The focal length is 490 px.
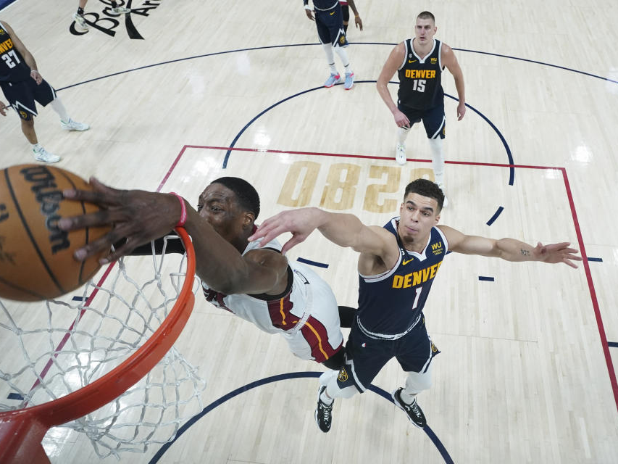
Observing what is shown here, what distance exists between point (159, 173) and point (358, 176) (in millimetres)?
2295

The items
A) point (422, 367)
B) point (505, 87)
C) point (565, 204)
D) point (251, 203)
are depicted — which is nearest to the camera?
point (251, 203)

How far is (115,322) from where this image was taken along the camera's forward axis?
14.1ft

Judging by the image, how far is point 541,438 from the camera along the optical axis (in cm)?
337

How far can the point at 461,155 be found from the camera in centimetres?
578

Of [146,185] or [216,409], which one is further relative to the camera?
[146,185]

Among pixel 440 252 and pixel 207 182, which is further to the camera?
pixel 207 182

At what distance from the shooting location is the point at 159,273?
208 cm

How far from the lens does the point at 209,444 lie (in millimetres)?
3438

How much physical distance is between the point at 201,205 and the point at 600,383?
320 cm

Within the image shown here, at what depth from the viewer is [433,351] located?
10.3 feet

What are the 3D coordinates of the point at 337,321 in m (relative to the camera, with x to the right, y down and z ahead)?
(0.18, 0.56, 3.08)

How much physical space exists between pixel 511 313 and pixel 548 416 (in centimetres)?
90

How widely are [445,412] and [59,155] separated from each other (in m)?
5.35

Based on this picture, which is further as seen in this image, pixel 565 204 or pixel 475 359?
pixel 565 204

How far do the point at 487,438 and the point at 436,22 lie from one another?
7.22m

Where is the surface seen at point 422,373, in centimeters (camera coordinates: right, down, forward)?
(72, 89, 312)

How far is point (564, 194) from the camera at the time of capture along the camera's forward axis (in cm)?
519

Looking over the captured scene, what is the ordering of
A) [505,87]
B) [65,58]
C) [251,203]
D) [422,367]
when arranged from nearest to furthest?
[251,203], [422,367], [505,87], [65,58]

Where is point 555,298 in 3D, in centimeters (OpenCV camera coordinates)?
(212, 57, 424)

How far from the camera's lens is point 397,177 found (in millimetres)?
5491

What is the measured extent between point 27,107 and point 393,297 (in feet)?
17.0

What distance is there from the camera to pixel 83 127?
21.4ft
